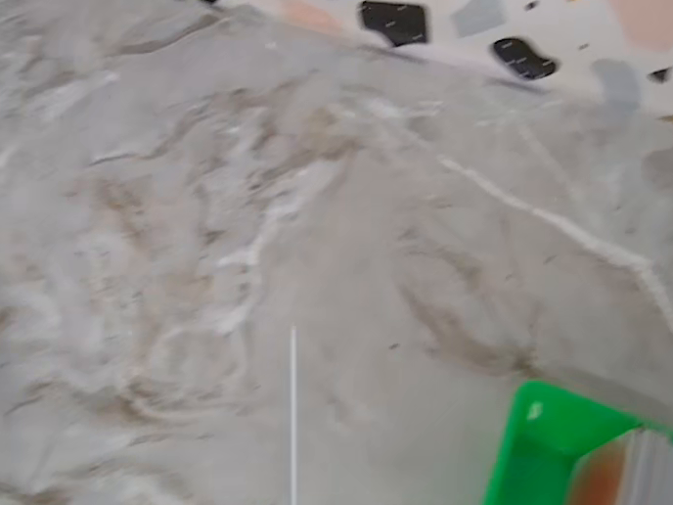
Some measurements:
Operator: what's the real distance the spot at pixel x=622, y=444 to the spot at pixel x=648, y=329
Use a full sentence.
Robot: Between the spot at pixel x=622, y=444 and the spot at pixel x=648, y=329, the distance is 106 mm.
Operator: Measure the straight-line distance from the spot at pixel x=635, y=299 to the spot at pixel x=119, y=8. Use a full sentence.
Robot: The vector from the spot at pixel x=635, y=299 to the spot at pixel x=119, y=8 has a length of 442 mm.
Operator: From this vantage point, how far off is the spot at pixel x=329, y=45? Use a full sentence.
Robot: The distance from the camera to the spot at pixel x=329, y=45 is 530 mm.
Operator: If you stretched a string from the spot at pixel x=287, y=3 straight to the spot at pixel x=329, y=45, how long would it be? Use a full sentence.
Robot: The distance from the spot at pixel x=287, y=3 to the spot at pixel x=329, y=45 is 61 mm.
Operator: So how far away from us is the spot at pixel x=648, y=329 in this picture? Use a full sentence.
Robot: The depth at the spot at pixel x=648, y=329 is 390 mm.
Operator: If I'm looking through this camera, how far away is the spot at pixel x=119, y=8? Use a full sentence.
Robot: The range from the camera to the spot at pixel x=119, y=8 is 561 mm.
